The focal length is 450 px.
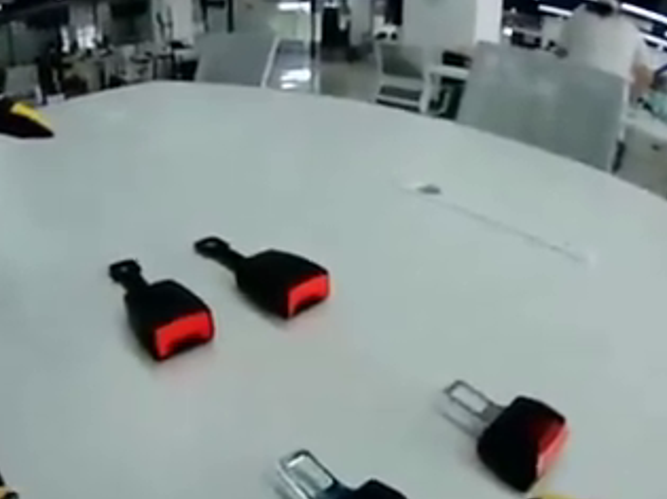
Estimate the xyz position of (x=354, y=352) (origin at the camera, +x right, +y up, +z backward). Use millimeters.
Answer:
(16, -74, -322)

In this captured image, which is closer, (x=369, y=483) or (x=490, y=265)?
(x=369, y=483)

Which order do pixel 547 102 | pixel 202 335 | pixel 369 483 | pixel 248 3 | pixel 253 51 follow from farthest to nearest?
pixel 248 3 > pixel 253 51 > pixel 547 102 > pixel 202 335 > pixel 369 483

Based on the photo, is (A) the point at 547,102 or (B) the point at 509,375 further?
(A) the point at 547,102

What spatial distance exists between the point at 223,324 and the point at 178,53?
571.7 centimetres

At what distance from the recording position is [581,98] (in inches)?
39.80

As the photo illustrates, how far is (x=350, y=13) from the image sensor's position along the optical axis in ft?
19.419

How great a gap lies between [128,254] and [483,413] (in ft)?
1.178

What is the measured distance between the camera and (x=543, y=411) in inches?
9.47

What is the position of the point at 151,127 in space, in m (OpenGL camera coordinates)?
(-0.411, 0.296, -0.958)

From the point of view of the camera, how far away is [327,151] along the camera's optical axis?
0.801 meters

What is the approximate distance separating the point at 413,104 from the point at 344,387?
324.2cm

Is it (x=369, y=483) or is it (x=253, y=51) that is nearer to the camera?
(x=369, y=483)

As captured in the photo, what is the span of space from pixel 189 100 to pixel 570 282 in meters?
1.190

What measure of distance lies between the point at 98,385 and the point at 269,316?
0.144m

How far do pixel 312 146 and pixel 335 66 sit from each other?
5.511 metres

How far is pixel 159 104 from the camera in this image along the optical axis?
125.5cm

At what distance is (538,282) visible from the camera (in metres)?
0.444

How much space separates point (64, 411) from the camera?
237 mm

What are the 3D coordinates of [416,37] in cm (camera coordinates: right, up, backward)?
(107.6, 256.6, -492.9)

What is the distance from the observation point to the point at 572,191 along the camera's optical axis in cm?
76.9

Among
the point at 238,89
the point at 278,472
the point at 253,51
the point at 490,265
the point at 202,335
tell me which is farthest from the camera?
the point at 253,51

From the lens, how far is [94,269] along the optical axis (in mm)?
393
